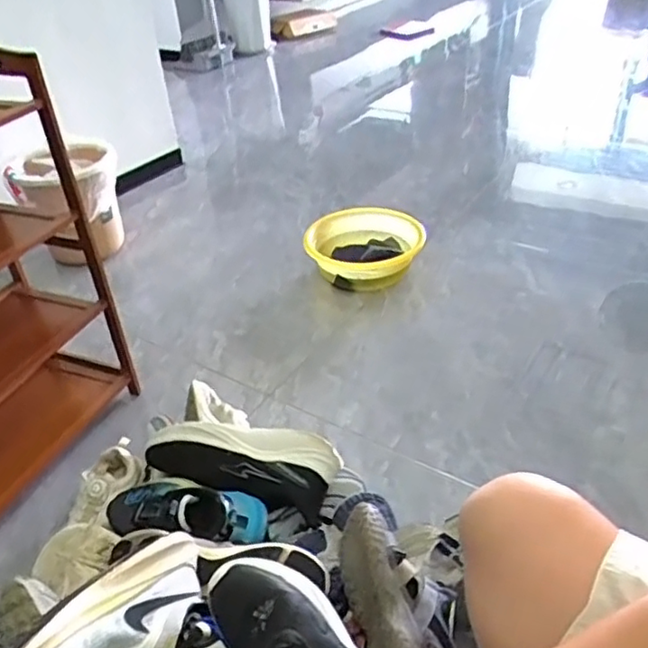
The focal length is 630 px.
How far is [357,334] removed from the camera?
4.448 ft

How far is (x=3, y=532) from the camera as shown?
1011 millimetres

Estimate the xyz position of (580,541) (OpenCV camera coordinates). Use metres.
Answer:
(0.192, 0.163, 0.473)

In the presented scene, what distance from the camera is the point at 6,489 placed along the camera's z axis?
1.11 metres

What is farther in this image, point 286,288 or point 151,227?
point 151,227

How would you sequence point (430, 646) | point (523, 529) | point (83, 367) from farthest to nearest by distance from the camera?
point (83, 367) → point (430, 646) → point (523, 529)

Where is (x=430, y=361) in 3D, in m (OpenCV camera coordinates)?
(0.211, 0.075, 1.261)

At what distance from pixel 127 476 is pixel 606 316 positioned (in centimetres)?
107.0

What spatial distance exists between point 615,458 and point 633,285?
0.69 m

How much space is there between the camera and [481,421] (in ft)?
3.77

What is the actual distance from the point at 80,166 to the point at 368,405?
978mm

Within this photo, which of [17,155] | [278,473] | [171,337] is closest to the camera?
[278,473]

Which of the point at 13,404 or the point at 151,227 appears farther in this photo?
the point at 151,227

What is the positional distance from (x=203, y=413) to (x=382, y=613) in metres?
0.50

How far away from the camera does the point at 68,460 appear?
3.688 ft

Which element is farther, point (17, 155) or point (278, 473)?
point (17, 155)

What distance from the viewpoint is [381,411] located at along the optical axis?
117.7 cm

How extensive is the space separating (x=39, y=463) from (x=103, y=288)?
1.126 ft

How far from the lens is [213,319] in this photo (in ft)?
4.69

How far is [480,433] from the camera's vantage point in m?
1.14

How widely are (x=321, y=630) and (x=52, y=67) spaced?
6.764 feet

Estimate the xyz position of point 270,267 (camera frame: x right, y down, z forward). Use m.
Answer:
(-0.148, -0.155, 1.742)

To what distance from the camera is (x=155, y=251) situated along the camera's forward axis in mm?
1599
